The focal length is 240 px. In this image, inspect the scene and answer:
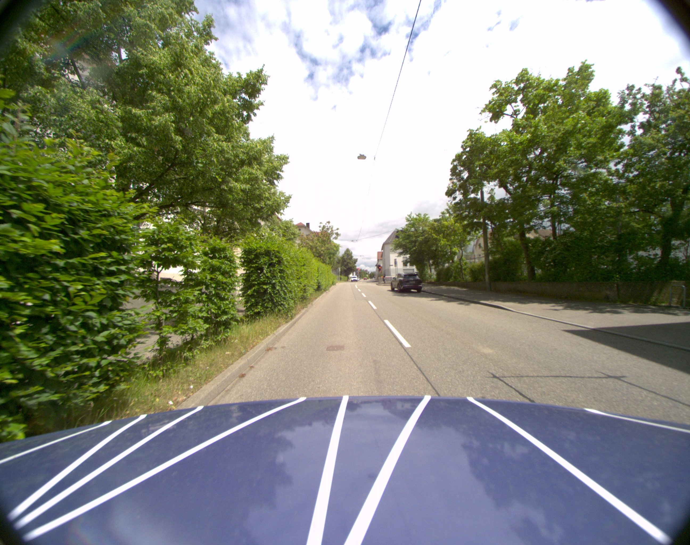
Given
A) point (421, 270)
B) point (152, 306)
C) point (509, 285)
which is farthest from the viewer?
point (421, 270)

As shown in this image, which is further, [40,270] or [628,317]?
[628,317]

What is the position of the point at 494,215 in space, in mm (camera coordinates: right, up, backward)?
(10091, 4018, -16481)

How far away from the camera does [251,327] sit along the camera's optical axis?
21.4ft

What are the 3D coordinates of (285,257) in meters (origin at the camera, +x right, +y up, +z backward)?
(-1.84, 0.52, -7.34)

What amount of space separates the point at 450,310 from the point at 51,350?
10755mm

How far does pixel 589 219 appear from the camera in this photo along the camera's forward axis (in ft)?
32.6

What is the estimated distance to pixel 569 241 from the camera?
434 inches

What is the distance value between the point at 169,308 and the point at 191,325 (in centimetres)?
53

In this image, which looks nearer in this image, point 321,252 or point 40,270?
point 40,270

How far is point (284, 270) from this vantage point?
7.58m

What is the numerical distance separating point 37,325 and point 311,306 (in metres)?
10.4

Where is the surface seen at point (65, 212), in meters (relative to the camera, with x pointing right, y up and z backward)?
(-2.35, 0.52, -2.03)

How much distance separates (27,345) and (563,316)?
11.3 metres

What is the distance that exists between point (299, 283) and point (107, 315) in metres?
7.15

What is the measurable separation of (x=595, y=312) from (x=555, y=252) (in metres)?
5.06

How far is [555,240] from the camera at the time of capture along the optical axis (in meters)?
12.2

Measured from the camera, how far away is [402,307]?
11.2 metres

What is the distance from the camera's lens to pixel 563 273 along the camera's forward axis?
1238 centimetres

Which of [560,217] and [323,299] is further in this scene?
[323,299]

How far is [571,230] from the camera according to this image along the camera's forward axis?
12.3m

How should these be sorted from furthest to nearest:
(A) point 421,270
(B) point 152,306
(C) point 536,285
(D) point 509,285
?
1. (A) point 421,270
2. (D) point 509,285
3. (C) point 536,285
4. (B) point 152,306

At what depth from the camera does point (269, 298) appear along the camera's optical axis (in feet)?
22.9
